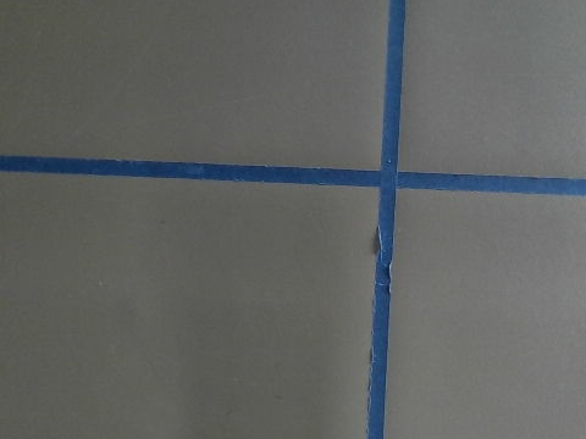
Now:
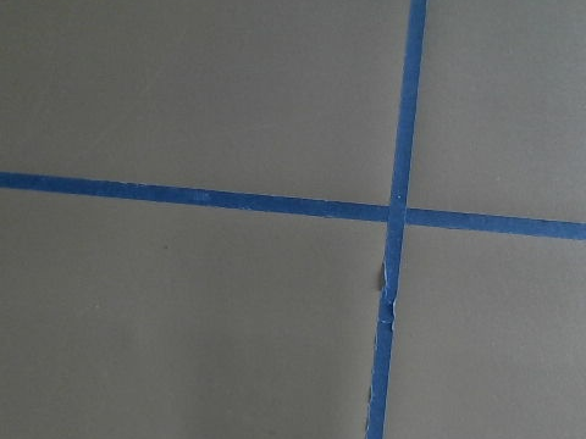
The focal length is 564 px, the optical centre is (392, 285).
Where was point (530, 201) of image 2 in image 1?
[518, 159]
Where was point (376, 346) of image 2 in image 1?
[374, 309]
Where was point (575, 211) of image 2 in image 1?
[563, 167]
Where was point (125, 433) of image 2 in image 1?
[134, 405]
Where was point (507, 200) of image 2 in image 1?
[496, 159]
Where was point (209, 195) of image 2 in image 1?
[203, 169]
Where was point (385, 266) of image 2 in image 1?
[379, 230]
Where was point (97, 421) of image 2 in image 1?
[106, 394]
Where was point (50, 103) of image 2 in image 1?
[41, 84]
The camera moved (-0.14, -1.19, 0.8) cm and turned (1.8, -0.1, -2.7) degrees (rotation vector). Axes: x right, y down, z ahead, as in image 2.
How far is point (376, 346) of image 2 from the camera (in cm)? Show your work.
Same point in image 1: (374, 309)
Lens distortion: small
Without the rotation = (374, 309) rotated by (-1.8, 0.1, 2.7) degrees = (373, 326)
Parallax in y = 326 - 346 = -20 px
Pixels from centre = 326 - 285 = 41 px
Depth = (focal length * move down - pixels from centre * move ahead) / parallax = (564 * (-1.19) - 41 * 0.8) / (-20) = (-671.16 - 32.8) / (-20) = -703.96 / (-20) = 35.2 cm
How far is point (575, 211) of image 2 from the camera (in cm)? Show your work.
Same point in image 1: (563, 167)
Lens distortion: small
Without the rotation = (563, 167) rotated by (-1.8, 0.1, 2.7) degrees = (568, 193)
Parallax in y = 193 - 211 = -18 px
Pixels from centre = 193 - 285 = -92 px
Depth = (focal length * move down - pixels from centre * move ahead) / parallax = (564 * (-1.19) - (-92) * 0.8) / (-18) = (-671.16 - (-73.6)) / (-18) = -597.56 / (-18) = 33.2 cm
